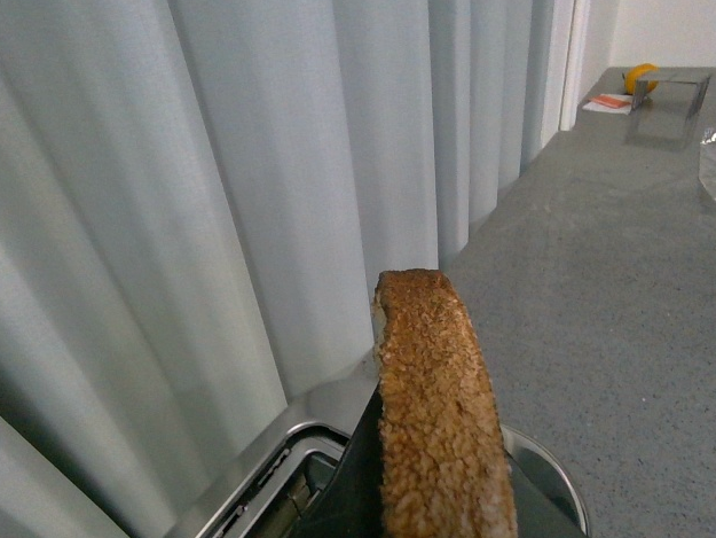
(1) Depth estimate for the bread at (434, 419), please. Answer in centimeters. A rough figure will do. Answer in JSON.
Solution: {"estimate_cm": 7}
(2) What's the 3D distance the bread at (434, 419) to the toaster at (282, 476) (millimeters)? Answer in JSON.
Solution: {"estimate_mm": 169}
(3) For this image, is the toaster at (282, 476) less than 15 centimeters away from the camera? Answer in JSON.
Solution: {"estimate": false}
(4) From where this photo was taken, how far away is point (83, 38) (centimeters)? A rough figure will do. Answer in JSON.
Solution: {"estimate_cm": 24}
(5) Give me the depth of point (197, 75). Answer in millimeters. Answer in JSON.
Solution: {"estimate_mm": 341}
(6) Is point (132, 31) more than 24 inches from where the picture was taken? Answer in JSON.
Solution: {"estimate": false}
